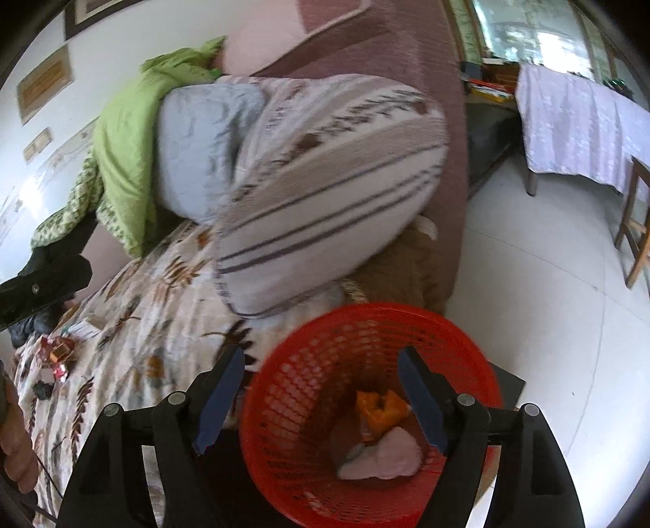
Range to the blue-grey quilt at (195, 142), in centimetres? about 44.9 centimetres
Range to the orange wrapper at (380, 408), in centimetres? about 27.6 centimetres
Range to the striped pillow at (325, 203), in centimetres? about 20.0 centimetres
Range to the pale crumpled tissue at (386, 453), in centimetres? about 24.0 centimetres
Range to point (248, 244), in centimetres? about 21.2 centimetres
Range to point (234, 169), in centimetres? about 50.5 centimetres
